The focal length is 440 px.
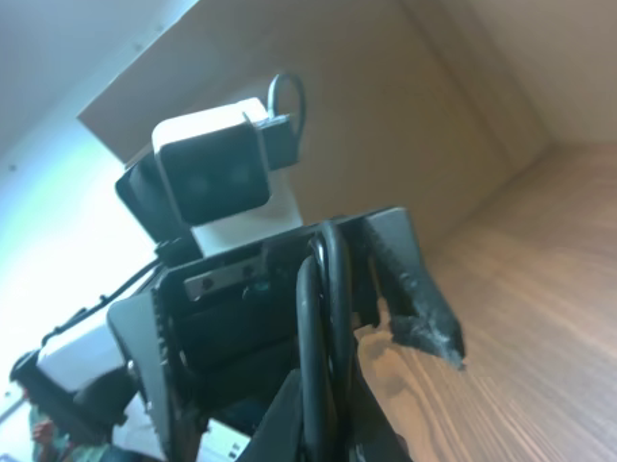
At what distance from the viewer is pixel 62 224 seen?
2395 mm

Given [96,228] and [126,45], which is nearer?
[126,45]

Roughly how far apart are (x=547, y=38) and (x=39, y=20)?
7.662ft

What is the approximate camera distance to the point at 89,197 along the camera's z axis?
237.3cm

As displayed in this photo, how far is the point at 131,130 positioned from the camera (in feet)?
3.224

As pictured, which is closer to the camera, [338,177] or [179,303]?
[179,303]

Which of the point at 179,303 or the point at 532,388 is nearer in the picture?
the point at 179,303

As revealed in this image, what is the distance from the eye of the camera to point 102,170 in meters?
2.344

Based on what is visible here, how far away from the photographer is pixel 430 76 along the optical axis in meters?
0.969

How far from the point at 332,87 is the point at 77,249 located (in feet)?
6.536

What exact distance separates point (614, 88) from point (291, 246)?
0.813 meters

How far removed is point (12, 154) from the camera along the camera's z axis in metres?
2.320

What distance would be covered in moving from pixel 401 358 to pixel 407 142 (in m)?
0.481

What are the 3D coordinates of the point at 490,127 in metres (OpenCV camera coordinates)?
(0.422, -0.239, 0.990)

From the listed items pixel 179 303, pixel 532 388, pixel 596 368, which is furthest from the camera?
pixel 532 388

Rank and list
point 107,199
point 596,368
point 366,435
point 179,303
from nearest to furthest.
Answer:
point 366,435
point 179,303
point 596,368
point 107,199

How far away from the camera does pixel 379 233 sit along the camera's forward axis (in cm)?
19.5

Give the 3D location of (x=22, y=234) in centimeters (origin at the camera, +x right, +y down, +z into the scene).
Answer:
(-152.5, 1.8, 239.9)

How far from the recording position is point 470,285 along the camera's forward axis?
0.824m

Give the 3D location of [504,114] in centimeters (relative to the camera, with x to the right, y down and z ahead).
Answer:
(45.2, -27.0, 98.5)

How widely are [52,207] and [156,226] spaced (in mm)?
2429

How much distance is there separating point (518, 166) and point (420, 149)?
0.798 ft

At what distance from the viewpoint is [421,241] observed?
3.390 feet
